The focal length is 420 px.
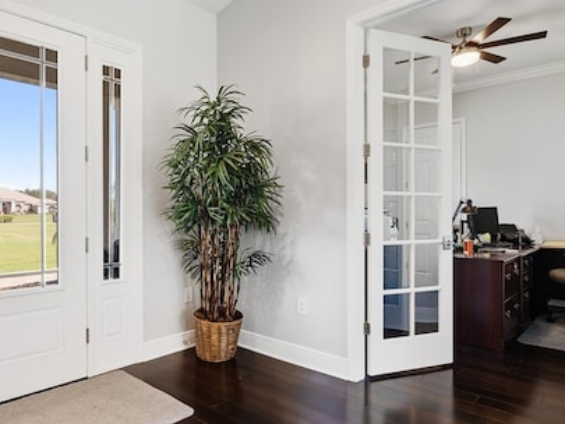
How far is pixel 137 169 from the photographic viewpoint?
10.2ft

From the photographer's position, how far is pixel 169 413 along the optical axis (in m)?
2.29

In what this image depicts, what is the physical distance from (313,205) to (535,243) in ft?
10.6

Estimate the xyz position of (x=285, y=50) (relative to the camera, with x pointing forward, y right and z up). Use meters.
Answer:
(3.35, 0.00, 1.27)

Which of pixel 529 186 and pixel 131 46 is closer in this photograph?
pixel 131 46

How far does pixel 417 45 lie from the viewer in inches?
126

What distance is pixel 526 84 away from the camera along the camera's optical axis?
5.47 m

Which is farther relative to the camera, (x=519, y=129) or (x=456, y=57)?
(x=519, y=129)

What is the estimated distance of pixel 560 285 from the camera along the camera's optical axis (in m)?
4.84

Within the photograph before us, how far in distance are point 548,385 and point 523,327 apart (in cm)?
139

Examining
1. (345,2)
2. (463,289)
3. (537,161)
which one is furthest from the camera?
(537,161)

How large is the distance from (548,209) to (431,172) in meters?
2.92

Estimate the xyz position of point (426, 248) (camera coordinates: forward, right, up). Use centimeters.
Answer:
(320, 101, -27)

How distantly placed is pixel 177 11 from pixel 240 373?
295 cm

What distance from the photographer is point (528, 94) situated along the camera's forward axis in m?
5.46

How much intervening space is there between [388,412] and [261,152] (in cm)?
182

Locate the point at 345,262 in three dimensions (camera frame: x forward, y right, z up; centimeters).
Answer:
(299, 42, -36)

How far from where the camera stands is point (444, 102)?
3239mm

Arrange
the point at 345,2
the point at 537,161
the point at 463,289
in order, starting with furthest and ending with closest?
1. the point at 537,161
2. the point at 463,289
3. the point at 345,2

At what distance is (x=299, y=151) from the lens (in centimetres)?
327

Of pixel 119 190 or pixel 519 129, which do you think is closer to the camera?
pixel 119 190

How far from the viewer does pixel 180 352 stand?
336 centimetres

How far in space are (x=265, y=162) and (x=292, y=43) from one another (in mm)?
942
